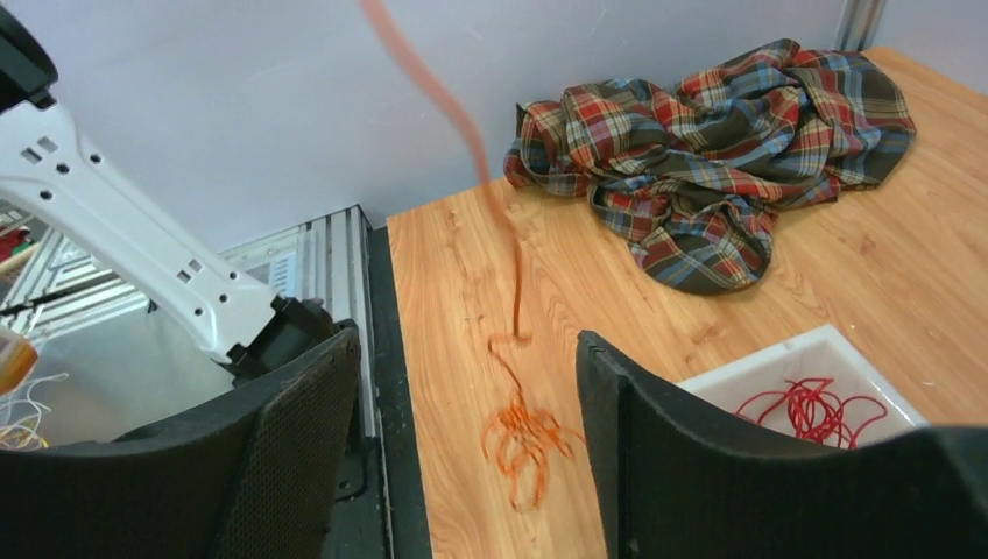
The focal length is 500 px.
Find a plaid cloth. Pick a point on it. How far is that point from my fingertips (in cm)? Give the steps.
Where the fingertips would meet: pixel (469, 342), depth: about 14.9 cm
Plaid cloth: pixel (783, 128), depth: about 50.4 cm
Forward = object depth - fingertip depth = 50.4 - 14.9 = 35.5 cm
Right of the fingertips: about 30.5 cm
Down from the fingertips: about -17.0 cm
Distance = sqrt(forward^2 + right^2 + down^2) = sqrt(35.5^2 + 30.5^2 + (-17.0)^2) = 49.8 cm
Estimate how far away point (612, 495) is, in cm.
10.6
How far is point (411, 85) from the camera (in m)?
0.613
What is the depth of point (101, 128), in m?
0.572
